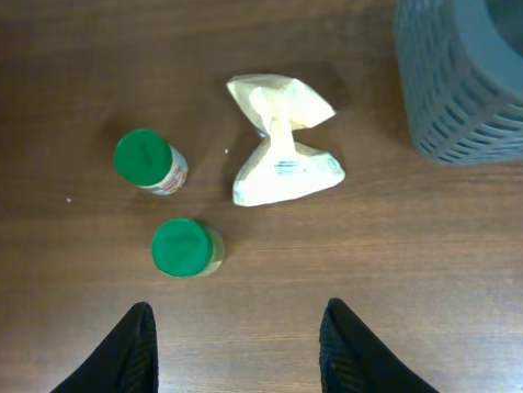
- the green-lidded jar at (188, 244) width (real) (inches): 3
